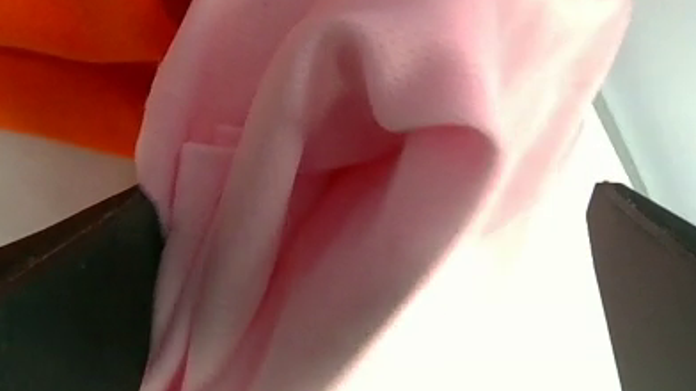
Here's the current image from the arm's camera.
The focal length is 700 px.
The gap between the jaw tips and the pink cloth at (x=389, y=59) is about 2.0 in.
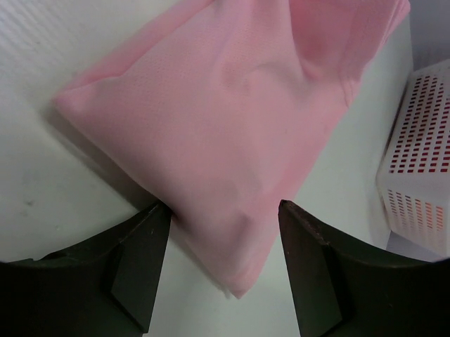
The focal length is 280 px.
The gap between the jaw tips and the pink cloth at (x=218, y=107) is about 2.1 in.
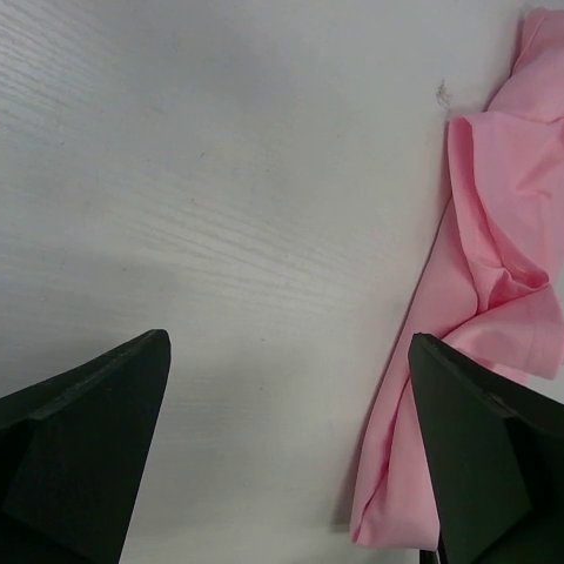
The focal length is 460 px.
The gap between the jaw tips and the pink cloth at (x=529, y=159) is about 10.2 in.
